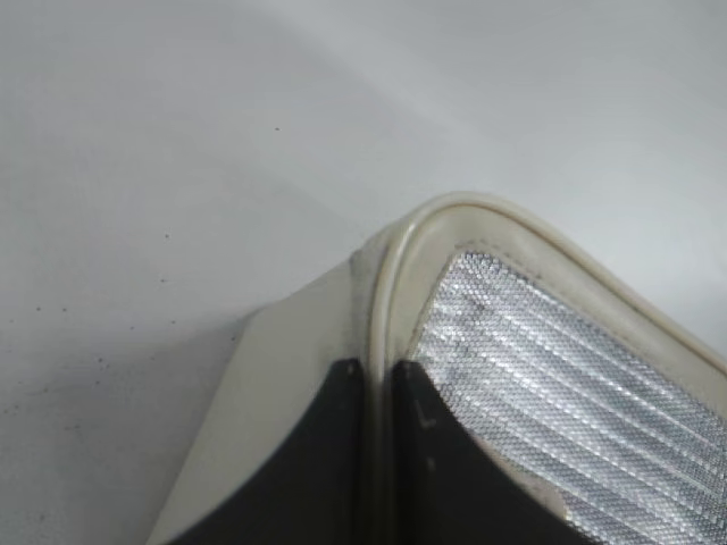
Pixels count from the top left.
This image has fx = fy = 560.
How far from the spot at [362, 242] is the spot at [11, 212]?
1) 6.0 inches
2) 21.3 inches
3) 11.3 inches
1)
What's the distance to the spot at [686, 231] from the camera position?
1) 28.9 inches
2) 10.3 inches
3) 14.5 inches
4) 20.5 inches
3)
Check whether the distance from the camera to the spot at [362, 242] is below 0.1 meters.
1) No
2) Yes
1)
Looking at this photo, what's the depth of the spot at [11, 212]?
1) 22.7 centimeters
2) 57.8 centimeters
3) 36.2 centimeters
1)
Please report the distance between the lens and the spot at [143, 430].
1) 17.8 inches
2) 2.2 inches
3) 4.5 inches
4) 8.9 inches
4)
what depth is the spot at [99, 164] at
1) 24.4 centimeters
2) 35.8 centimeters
1)
